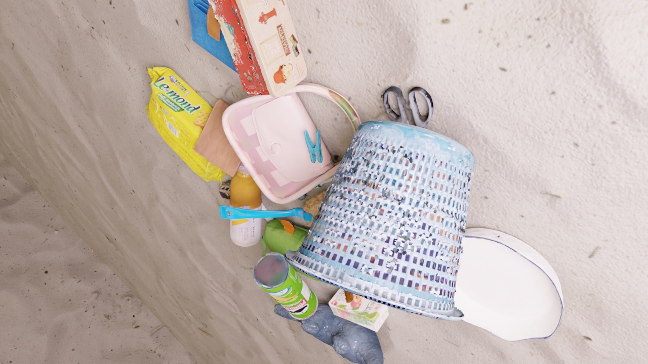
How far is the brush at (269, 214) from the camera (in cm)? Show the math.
Edge pixels: (219, 212), (325, 197)
Physical size parallel to the image plane: about 19.4 cm
Size in the image = sqrt((325 - 219)^2 + (212 - 197)^2) = 107 px
Focal length: about 460 px
Depth = focal length * physical size / size in the image = 460 * 19.4 / 107 = 83.4 cm
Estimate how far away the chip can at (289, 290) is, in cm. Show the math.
Edge pixels: (260, 258), (309, 317)
Physical size parallel to the image plane: about 15.3 cm
Size in the image = sqrt((309 - 260)^2 + (317 - 258)^2) = 77 px
Depth = focal length * physical size / size in the image = 460 * 15.3 / 77 = 91.4 cm
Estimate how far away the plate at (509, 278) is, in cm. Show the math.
Edge pixels: (509, 234), (509, 341)
Physical size parallel to the image plane: about 15.9 cm
Size in the image = 341 - 234 = 107 px
Depth = focal length * physical size / size in the image = 460 * 15.9 / 107 = 68.4 cm
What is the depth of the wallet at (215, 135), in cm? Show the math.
Edge pixels: (229, 104), (203, 157)
Physical size parallel to the image plane: about 11.2 cm
Size in the image = sqrt((229 - 203)^2 + (157 - 104)^2) = 59 px
Depth = focal length * physical size / size in the image = 460 * 11.2 / 59 = 87.3 cm
